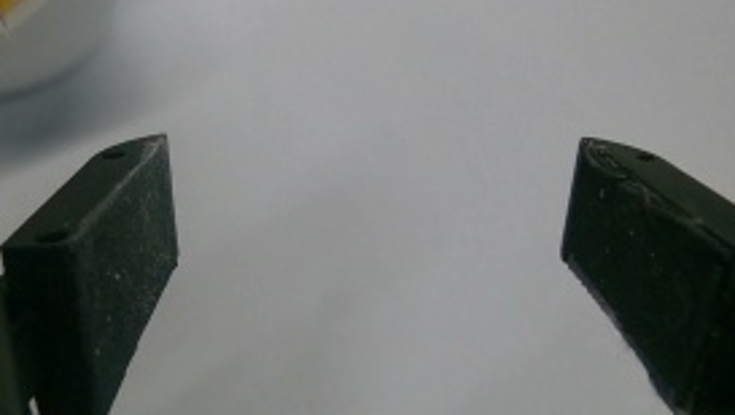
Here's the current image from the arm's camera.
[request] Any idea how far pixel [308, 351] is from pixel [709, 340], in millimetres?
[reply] Approximately 113 mm.
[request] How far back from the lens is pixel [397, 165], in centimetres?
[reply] Approximately 21 cm.
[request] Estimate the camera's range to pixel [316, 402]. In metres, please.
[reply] Approximately 0.16 m.
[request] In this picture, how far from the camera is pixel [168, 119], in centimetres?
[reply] Approximately 20 cm.
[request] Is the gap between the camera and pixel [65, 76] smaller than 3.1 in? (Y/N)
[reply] N.
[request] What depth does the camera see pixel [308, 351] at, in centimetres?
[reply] Approximately 17 cm.
